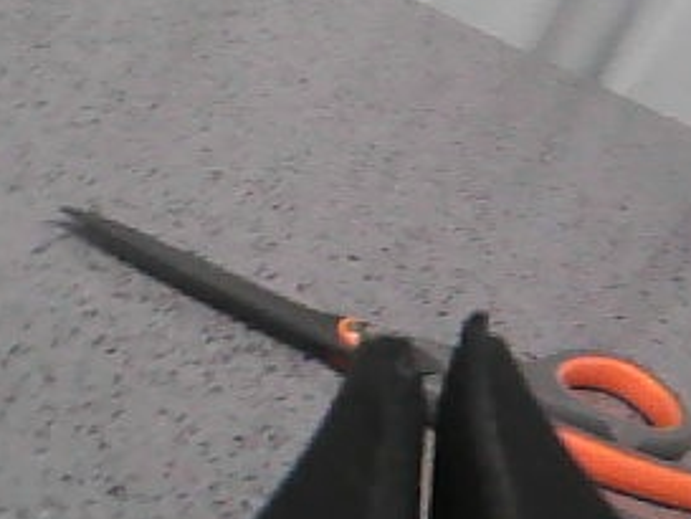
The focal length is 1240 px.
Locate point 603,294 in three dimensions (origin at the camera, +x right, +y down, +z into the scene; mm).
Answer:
(90, 13, 436)

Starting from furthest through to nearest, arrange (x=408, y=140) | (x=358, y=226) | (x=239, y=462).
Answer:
(x=408, y=140)
(x=358, y=226)
(x=239, y=462)

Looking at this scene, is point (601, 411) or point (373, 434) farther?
point (601, 411)

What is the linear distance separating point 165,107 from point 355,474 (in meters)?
0.32

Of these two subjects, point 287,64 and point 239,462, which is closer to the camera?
point 239,462

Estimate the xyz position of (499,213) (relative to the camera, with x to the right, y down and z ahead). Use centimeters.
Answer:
(5.6, -1.6, 45.3)

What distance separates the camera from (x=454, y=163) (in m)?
0.47

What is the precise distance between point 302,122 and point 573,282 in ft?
0.36

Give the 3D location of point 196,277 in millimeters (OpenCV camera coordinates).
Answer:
(-37, 4, 323)

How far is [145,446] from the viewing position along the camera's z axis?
10.80 inches

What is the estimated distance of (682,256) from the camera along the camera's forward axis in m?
0.50

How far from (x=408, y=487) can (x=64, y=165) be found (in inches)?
10.75

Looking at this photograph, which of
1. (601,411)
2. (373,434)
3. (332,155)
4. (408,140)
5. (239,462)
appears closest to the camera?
(373,434)

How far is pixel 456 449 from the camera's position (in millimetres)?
102

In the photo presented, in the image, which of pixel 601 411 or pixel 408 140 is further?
pixel 408 140

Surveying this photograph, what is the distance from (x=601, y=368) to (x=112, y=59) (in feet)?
0.61

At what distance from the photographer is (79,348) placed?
0.949ft

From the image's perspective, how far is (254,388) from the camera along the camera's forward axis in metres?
0.31

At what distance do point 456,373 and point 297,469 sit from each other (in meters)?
0.02

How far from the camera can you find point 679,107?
64.7 cm

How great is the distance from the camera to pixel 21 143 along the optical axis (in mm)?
345

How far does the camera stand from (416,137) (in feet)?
1.55

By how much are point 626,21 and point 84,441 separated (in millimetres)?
445
